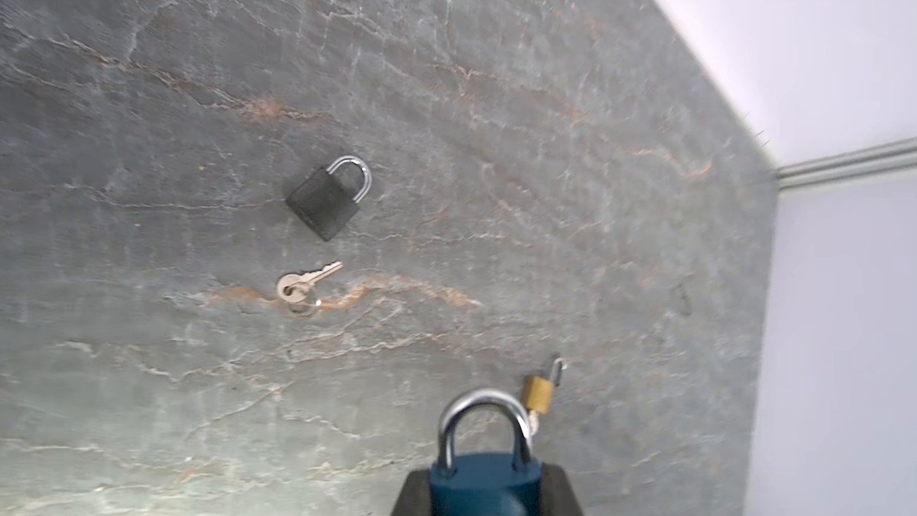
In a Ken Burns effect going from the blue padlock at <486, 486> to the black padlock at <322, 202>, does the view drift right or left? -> Left.
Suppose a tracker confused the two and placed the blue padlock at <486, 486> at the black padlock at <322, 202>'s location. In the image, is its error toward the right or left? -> Left.
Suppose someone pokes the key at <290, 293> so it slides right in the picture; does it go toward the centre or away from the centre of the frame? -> Toward the centre.
